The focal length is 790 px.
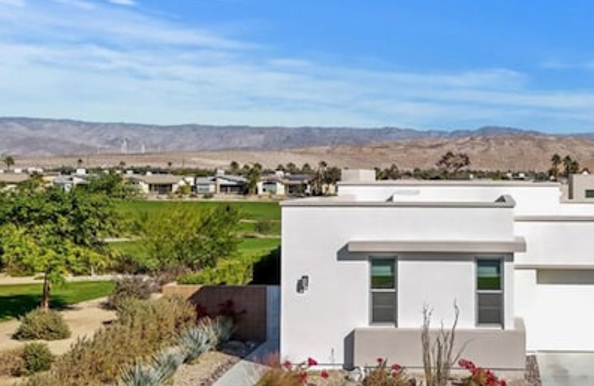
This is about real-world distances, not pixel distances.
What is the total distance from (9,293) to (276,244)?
21.5 m

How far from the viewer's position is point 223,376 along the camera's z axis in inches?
676

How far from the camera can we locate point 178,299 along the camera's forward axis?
2123 cm

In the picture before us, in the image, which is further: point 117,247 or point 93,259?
point 117,247

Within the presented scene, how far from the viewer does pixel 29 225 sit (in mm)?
25434

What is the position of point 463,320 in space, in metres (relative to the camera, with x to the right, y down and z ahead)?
(3.55, 2.74, 16.81)

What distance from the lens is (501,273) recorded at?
16.8m

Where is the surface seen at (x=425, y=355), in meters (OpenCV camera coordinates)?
(2.41, 3.04, 14.75)

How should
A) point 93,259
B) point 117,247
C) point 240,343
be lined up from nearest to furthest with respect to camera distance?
1. point 240,343
2. point 93,259
3. point 117,247

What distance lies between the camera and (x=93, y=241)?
26199 mm

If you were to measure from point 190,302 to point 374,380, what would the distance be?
809 centimetres

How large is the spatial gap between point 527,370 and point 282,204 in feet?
20.8

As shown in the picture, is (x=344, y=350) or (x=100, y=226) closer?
(x=344, y=350)

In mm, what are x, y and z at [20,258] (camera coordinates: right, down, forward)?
(-8380, 1969, 24502)

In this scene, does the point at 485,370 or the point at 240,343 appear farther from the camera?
the point at 240,343

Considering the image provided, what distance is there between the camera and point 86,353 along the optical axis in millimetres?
15532

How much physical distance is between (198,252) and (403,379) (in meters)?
18.6

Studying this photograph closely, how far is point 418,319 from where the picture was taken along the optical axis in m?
17.0

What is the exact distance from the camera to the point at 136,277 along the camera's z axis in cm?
3031

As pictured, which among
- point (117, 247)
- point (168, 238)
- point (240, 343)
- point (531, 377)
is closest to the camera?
point (531, 377)

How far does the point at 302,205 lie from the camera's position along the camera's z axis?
17593 millimetres

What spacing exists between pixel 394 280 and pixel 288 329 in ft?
8.61

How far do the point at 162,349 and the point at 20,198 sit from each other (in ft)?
33.6
